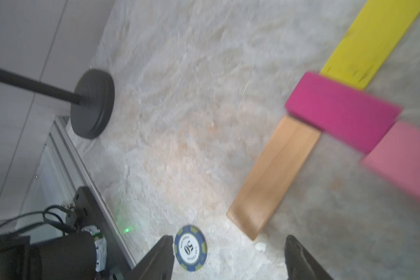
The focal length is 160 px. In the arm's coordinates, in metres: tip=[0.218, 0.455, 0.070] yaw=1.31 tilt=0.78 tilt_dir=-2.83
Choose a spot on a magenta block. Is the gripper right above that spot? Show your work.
Magenta block: at (342, 111)
Going straight down, the gripper lands at: (252, 225)
Offset right in the image ~ 0.066 m
Offset up in the image ~ 0.075 m
Image right, in the arm's axes = (cos(yaw), sin(yaw)) = (cos(1.31), sin(1.31)) = (0.258, 0.966)
Image up, in the arm's axes = (-sin(yaw), cos(yaw)) = (-0.966, 0.258)
Move = offset right * image right + offset up * image up = 0.066 * (0.258, 0.966) + 0.075 * (-0.966, 0.258) = (-0.055, 0.083) m
New position = tip + move = (0.218, 0.455) + (-0.055, 0.083) = (0.163, 0.538) m
Distance to move = sqrt((-0.055)**2 + 0.083**2) = 0.100 m
Lined up (within 0.02 m)? 0.100 >= 0.02, so no
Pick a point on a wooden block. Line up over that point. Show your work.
Wooden block: at (274, 176)
Going straight down, the gripper lands at: (252, 225)
Offset right in the image ~ 0.019 m
Offset up in the image ~ 0.036 m
Image right, in the arm's axes = (cos(yaw), sin(yaw)) = (cos(1.31), sin(1.31)) = (0.258, 0.966)
Image up, in the arm's axes = (-sin(yaw), cos(yaw)) = (-0.966, 0.258)
Move = offset right * image right + offset up * image up = 0.019 * (0.258, 0.966) + 0.036 * (-0.966, 0.258) = (-0.030, 0.028) m
New position = tip + move = (0.218, 0.455) + (-0.030, 0.028) = (0.188, 0.483) m
Distance to move = sqrt((-0.030)**2 + 0.028**2) = 0.041 m
Already lined up (within 0.02 m)? 0.041 >= 0.02, so no
